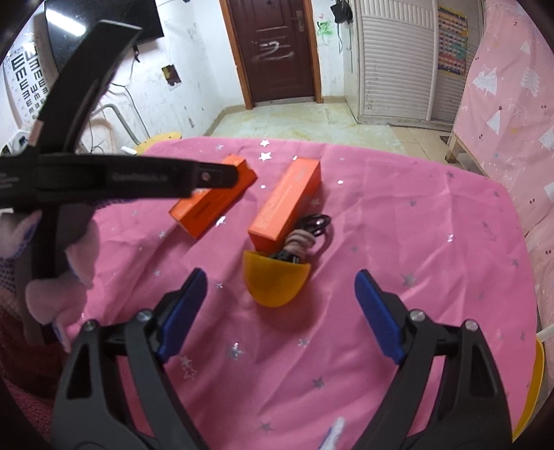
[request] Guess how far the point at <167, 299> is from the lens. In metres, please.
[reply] Roughly 0.082 m from the viewpoint.
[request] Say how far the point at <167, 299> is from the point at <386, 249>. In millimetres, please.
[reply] approx 147 mm
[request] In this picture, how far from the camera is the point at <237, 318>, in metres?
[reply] Roughly 0.130 m.
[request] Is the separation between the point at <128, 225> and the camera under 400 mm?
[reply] Yes.
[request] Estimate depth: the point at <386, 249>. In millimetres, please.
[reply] Depth: 146 mm.
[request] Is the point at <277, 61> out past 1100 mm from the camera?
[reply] Yes.
